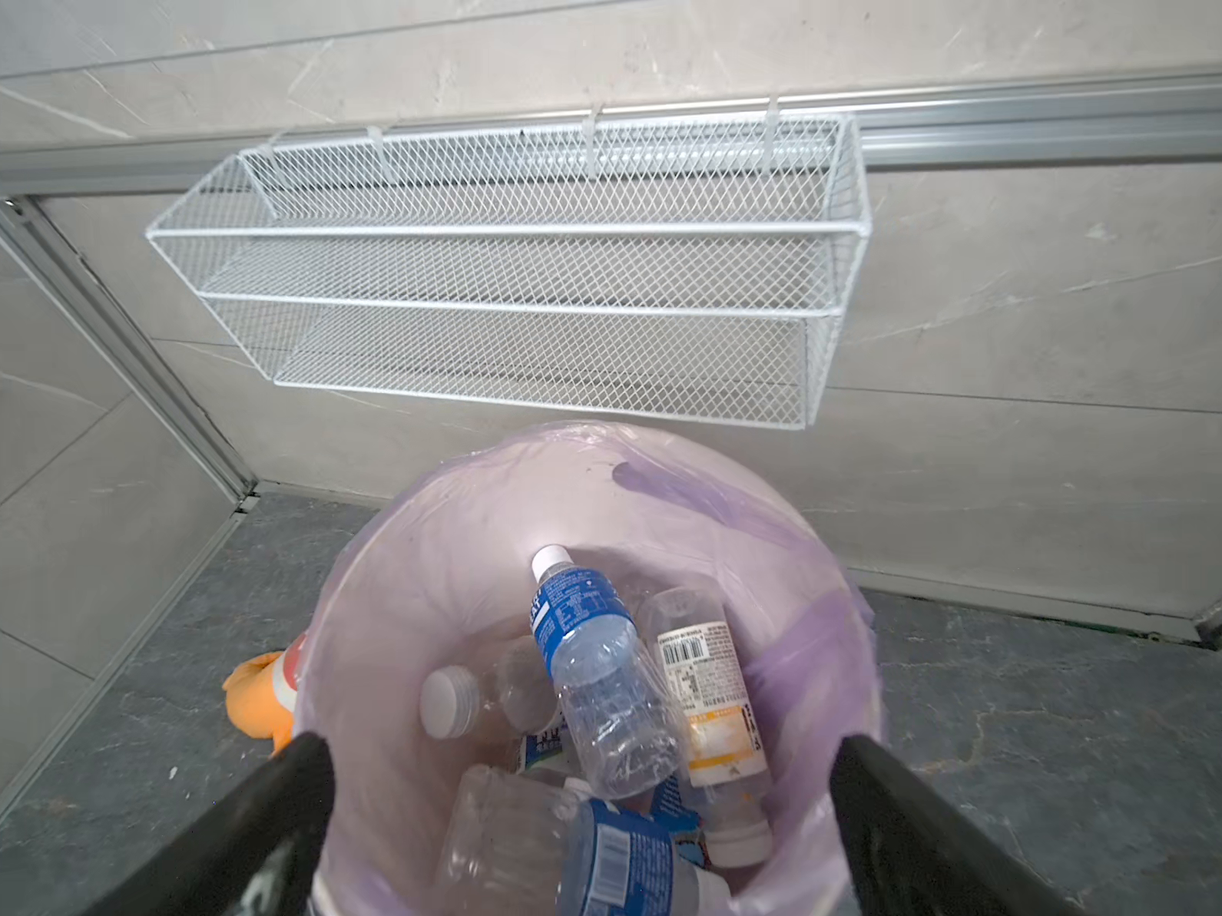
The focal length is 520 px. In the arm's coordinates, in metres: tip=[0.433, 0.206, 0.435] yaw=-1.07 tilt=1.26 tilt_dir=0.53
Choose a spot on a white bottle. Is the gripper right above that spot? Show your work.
White bottle: pixel (726, 772)
Where the gripper would land: below the picture
Gap right in the picture ≈ 0.062 m
Gap up in the picture ≈ 0.063 m
Picture right, in the arm's axes = (cos(yaw), sin(yaw)) = (cos(-1.07), sin(-1.07)) = (0.480, -0.877)
Picture up, in the arm's axes = (-sin(yaw), cos(yaw)) = (0.877, 0.480)
Move = gap right × picture right + gap up × picture up = 0.062 × (0.480, -0.877) + 0.063 × (0.877, 0.480) = (0.085, -0.024) m
Target = tip + move = (0.433, 0.206) + (0.085, -0.024) = (0.518, 0.182) m
Length of the move = √(0.085² + (-0.024)²) = 0.088 m
Lined up (within 0.02 m)? 0.088 ≥ 0.02, so no
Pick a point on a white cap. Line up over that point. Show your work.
White cap: pixel (450, 689)
Where the gripper would land: below the picture
Gap right in the picture ≈ -0.106 m
Gap up in the picture ≈ 0.109 m
Picture right, in the arm's axes = (cos(yaw), sin(yaw)) = (cos(-1.07), sin(-1.07)) = (0.480, -0.877)
Picture up, in the arm's axes = (-sin(yaw), cos(yaw)) = (0.877, 0.480)
Move = gap right × picture right + gap up × picture up = -0.106 × (0.480, -0.877) + 0.109 × (0.877, 0.480) = (0.045, 0.145) m
Target = tip + move = (0.433, 0.206) + (0.045, 0.145) = (0.478, 0.351) m
Length of the move = √(0.045² + 0.145²) = 0.152 m
Already lined up (within 0.02 m)? 0.152 ≥ 0.02, so no
